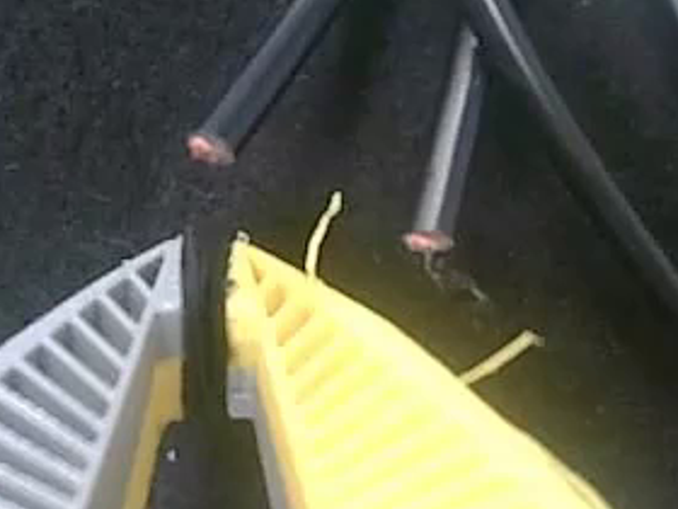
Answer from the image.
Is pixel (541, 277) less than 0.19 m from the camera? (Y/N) Y
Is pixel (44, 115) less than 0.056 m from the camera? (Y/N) N
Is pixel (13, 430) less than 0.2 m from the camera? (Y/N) Y
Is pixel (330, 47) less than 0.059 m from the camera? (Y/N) N
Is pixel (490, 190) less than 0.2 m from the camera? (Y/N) Y
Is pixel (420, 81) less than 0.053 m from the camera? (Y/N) N
